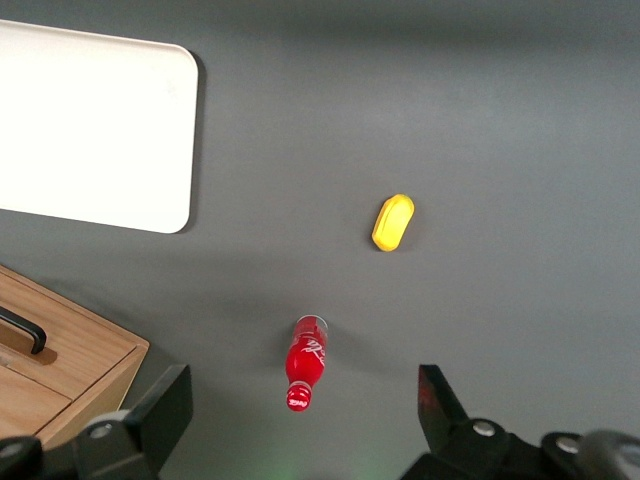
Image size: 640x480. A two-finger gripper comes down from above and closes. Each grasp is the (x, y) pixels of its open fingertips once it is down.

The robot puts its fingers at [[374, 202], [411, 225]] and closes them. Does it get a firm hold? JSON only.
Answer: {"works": true}

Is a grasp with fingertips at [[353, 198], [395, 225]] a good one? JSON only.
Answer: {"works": false, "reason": "finger_hits_object"}

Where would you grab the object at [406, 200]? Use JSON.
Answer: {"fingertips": [[368, 206], [410, 233]]}

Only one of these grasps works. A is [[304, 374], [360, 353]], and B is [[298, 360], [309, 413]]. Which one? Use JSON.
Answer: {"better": "B", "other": "finger_hits_object"}

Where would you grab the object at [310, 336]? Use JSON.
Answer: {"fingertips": [[281, 379], [320, 384]]}

